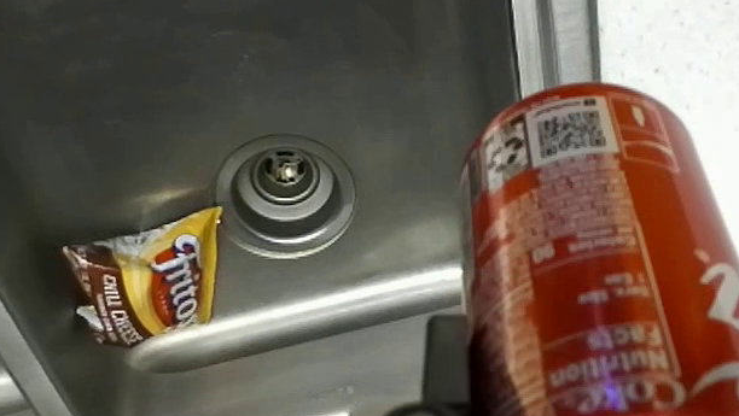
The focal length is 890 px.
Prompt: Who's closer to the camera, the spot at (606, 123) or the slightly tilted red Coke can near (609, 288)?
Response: I'd say the slightly tilted red Coke can near (609, 288).

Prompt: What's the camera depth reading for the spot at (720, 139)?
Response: I'd say 58.9 centimetres.

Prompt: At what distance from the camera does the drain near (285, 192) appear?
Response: Its depth is about 70.4 centimetres.

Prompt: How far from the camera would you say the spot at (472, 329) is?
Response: About 15.9 centimetres from the camera.

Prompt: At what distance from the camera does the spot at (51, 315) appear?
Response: Somewhere near 67.9 centimetres.

